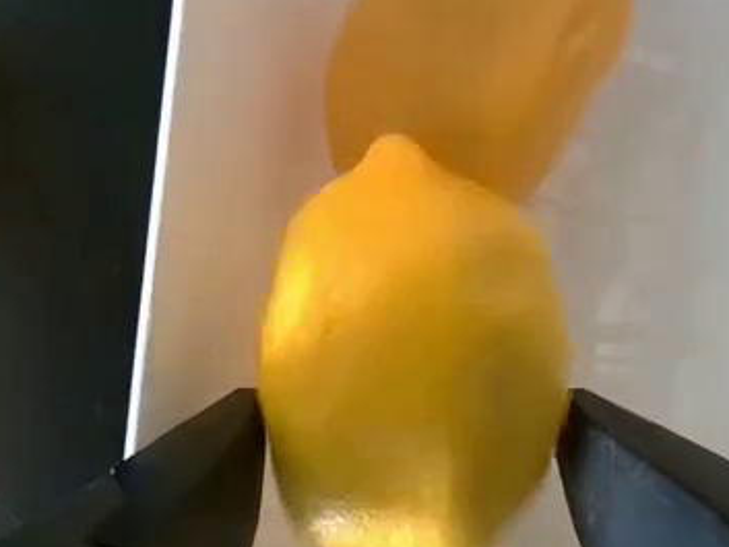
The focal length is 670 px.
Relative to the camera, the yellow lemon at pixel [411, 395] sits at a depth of 87 mm.
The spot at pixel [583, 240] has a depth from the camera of 155 mm.
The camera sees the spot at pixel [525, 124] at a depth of 121 mm.
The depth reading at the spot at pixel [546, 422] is 95 mm.
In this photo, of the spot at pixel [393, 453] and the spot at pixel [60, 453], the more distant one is the spot at pixel [60, 453].
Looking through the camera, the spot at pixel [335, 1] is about 162 mm away.
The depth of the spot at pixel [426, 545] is 89 mm.
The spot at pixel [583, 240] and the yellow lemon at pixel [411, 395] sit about 85 mm from each other.
